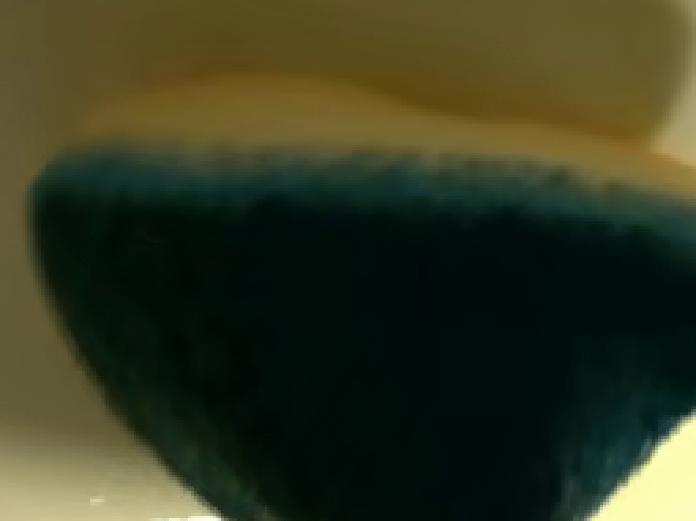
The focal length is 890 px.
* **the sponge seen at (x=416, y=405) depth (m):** 0.069
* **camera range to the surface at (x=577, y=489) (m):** 0.071
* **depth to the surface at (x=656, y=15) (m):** 0.090
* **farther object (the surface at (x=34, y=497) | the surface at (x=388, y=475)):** surface at (x=34, y=497)
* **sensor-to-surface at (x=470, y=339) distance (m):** 0.068
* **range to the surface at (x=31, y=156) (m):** 0.086
